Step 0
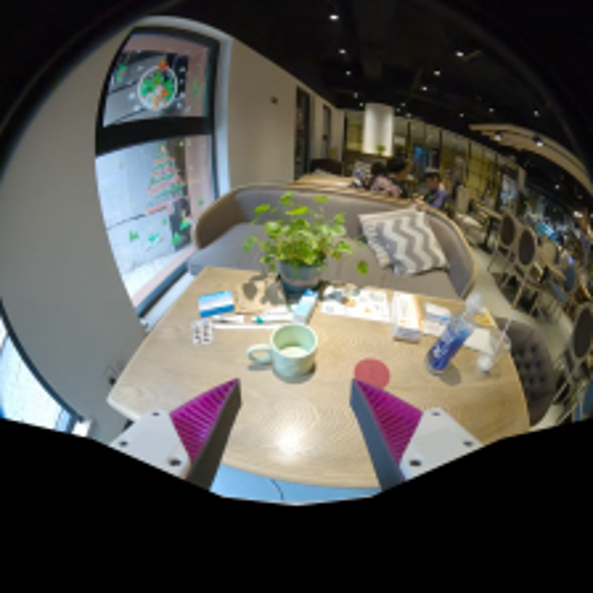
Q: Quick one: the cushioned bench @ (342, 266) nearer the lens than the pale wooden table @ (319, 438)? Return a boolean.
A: False
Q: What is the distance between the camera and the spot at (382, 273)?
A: 50.9 inches.
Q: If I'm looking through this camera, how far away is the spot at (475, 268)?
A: 42.0 inches.
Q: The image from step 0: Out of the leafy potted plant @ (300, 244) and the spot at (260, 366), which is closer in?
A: The spot at (260, 366).
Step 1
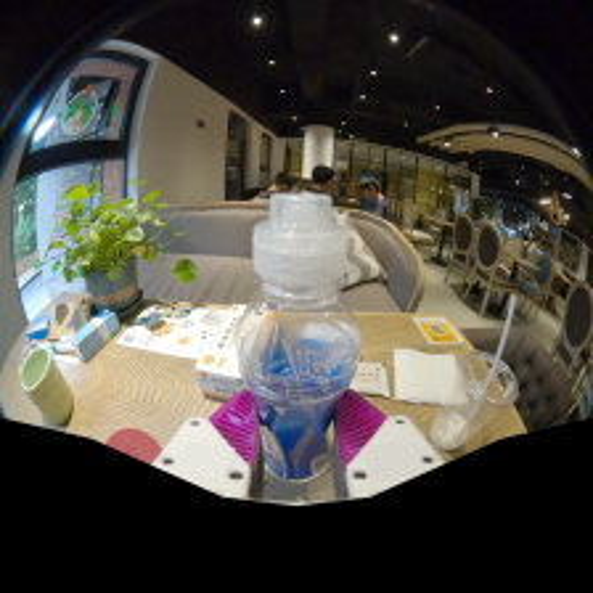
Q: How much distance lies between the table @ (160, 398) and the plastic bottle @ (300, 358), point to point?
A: 10.7 inches.
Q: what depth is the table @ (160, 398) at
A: 9.7 inches.
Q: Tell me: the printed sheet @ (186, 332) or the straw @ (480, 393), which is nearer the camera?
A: The straw.
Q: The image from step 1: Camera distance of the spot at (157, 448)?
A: 7.0 inches.
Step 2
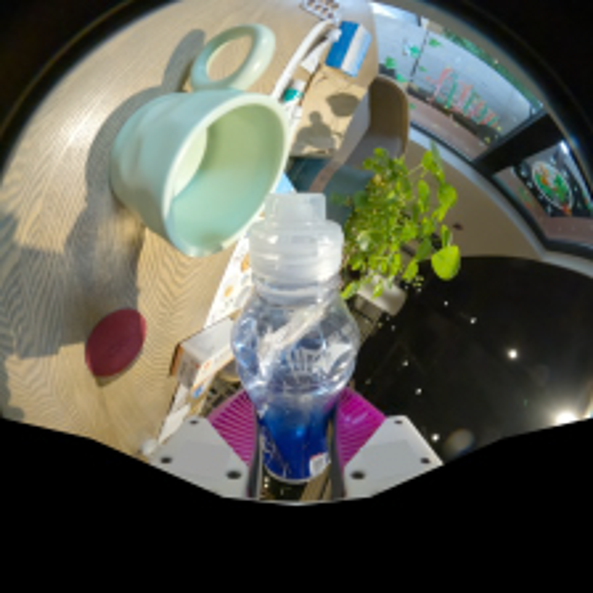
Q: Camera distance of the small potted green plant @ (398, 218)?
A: 12.3 inches.
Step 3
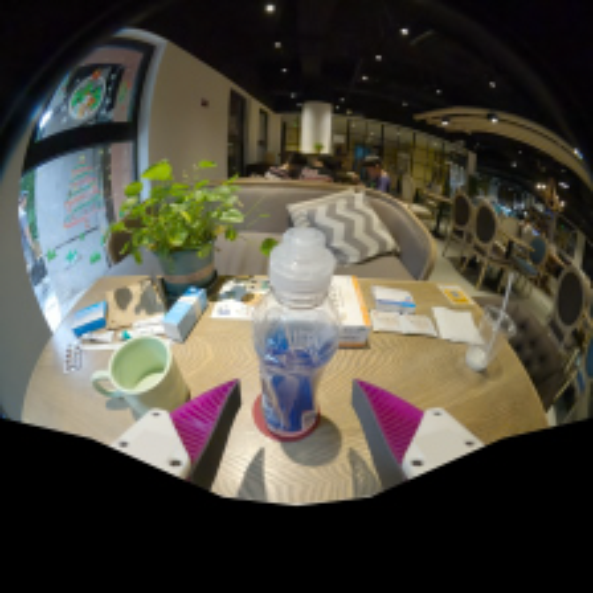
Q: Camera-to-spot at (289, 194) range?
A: 52.9 inches.
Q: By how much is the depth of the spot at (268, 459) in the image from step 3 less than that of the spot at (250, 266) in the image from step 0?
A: 39.4 inches.
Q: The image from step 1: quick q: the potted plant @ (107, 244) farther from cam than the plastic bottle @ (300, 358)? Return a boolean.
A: True
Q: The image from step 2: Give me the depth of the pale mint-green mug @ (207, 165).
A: 6.3 inches.
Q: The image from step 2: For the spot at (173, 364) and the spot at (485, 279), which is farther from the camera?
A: The spot at (485, 279).
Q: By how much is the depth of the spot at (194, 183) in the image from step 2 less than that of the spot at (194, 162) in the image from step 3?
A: 74.3 inches.
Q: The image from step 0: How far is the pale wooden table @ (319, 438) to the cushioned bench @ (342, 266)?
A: 42.3 inches.
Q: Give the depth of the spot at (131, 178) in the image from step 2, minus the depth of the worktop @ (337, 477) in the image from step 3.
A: -4.8 inches.
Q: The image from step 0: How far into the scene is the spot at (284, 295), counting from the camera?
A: 28.5 inches.
